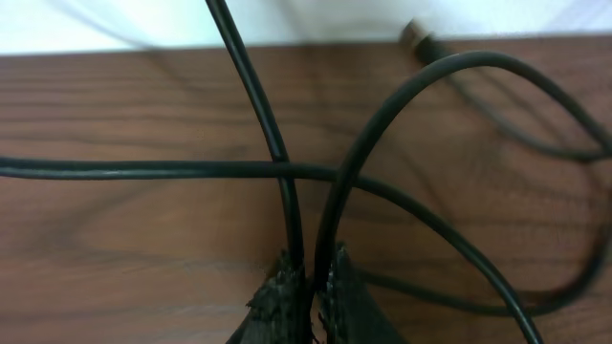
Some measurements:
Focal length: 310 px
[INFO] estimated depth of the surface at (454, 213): 16.7 cm
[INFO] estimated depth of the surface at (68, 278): 14.6 cm
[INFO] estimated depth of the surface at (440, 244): 16.2 cm
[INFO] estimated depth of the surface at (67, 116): 16.9 cm
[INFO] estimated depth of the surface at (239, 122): 17.4 cm
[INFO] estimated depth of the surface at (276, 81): 18.3 cm
